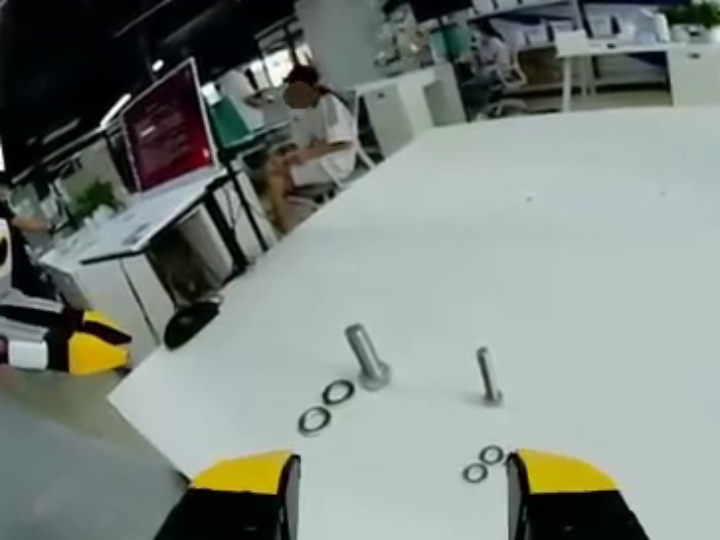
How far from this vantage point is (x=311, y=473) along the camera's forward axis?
13.25 inches

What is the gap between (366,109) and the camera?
376.7cm

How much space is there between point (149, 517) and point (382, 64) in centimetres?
572.1

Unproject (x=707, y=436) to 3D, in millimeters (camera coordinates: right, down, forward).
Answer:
(254, 124, 212)

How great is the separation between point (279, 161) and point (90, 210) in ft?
5.645

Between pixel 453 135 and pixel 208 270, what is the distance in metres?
1.891

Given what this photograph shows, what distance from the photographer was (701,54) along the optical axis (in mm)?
1796

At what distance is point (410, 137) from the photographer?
3618mm

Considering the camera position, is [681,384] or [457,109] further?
[457,109]

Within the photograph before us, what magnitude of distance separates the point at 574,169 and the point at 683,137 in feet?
0.972

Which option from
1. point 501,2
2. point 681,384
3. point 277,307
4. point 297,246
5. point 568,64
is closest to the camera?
point 681,384

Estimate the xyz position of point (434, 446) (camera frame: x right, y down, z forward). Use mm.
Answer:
(60, 145, 320)

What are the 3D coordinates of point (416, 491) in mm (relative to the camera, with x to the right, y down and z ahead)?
(41, 170, 287)

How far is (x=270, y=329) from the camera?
22.85 inches

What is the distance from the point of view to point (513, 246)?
1.771ft

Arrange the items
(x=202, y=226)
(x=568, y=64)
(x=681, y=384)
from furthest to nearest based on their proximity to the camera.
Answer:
(x=568, y=64) > (x=202, y=226) > (x=681, y=384)

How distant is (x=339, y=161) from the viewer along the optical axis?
2629 mm

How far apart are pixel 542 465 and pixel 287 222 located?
2769 mm

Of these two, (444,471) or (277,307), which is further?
(277,307)

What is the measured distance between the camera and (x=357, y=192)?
3.208ft

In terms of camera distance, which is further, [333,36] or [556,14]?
[333,36]

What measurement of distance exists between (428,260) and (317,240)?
287 millimetres

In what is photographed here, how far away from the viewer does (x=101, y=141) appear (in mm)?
4261
